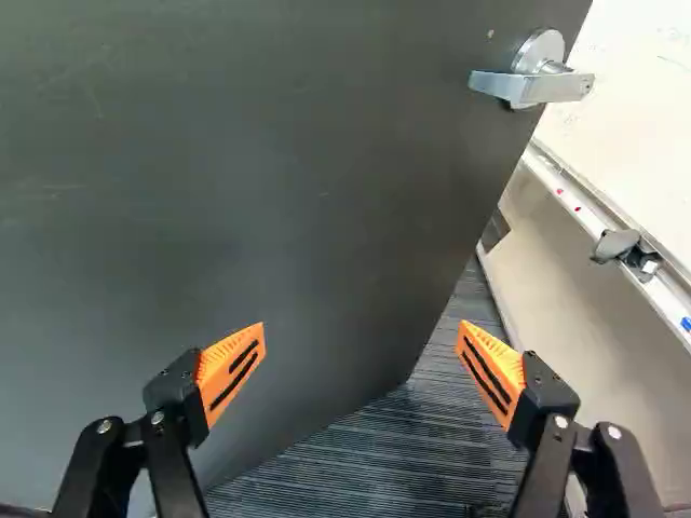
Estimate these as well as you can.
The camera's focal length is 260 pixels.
Q: Say the depth of the point at (212, 495). (in centimeters) Return JSON.
A: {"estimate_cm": 74.9}
Q: distance camera the door panel at (260, 194)
(in centimeters) Return JSON.
A: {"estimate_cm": 26.4}
Q: Find how much deeper the point at (431, 160) is than the lever at (531, 85) in this image. (in centimeters) Return JSON.
A: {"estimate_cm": 9.2}
